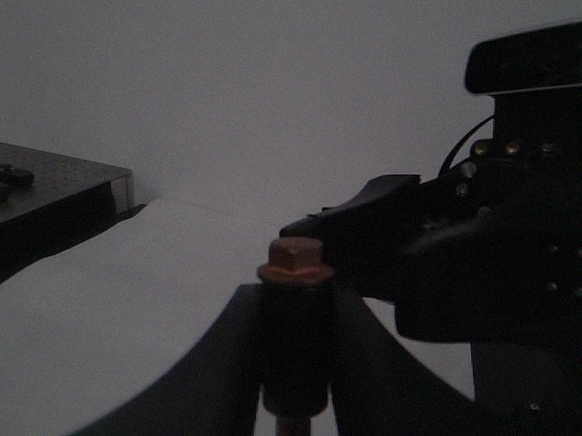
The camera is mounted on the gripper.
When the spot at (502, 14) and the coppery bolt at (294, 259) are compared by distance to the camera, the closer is the coppery bolt at (294, 259).
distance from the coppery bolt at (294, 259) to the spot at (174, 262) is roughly 56.8 centimetres
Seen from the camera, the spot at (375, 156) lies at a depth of 64.0 centimetres.
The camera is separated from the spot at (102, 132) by 81.0 centimetres.
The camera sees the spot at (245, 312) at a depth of 9.8 centimetres.
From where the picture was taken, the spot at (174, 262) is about 64.5 centimetres away.
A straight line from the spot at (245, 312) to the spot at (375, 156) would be 56.4 centimetres long.
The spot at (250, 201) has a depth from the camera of 74.6 centimetres.
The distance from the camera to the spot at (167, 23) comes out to 68.8 centimetres.
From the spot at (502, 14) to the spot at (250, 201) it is 44.0 centimetres.
